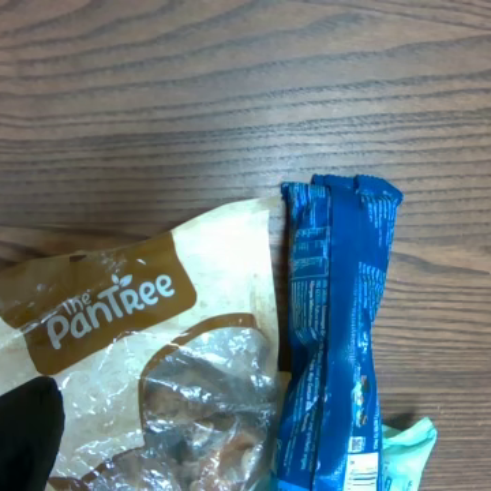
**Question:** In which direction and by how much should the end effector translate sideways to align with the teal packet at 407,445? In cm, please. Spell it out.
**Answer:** right by six centimetres

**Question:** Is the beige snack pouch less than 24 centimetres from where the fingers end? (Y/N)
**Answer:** Y

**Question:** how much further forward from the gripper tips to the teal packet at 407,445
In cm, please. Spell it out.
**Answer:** nine centimetres

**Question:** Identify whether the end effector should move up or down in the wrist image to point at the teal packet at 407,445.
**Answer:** down

